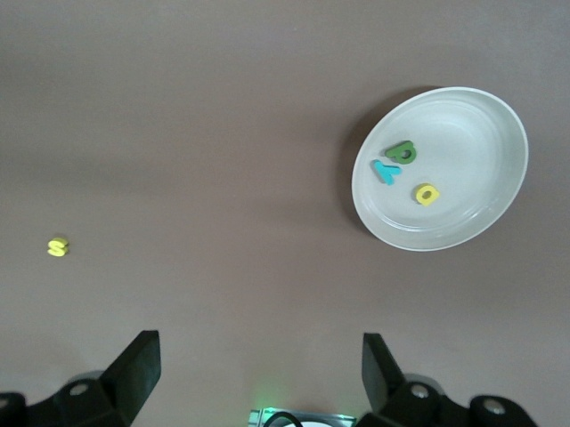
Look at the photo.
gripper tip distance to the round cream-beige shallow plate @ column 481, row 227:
363 millimetres
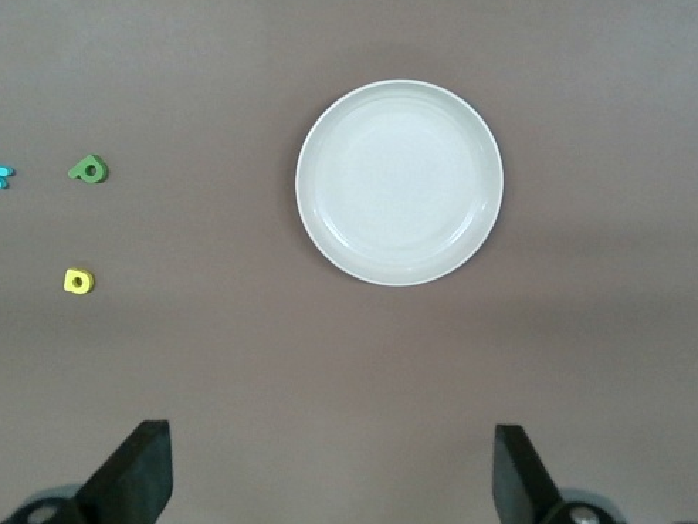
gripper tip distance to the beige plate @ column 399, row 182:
397 millimetres
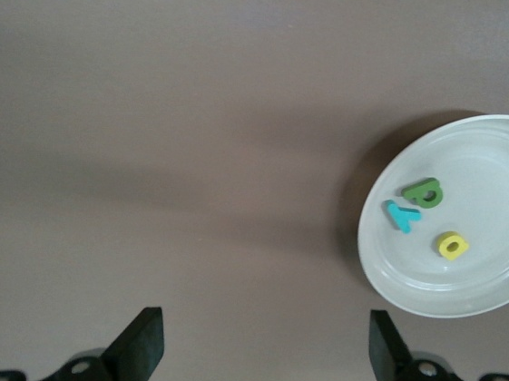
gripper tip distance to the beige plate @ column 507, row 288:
283 millimetres
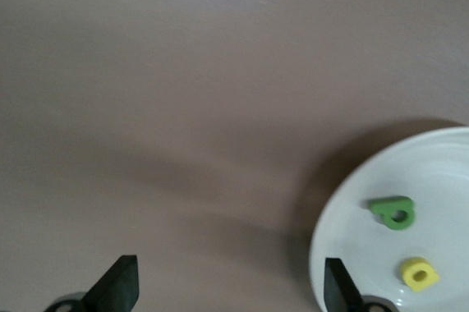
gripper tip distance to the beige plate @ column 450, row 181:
176 millimetres
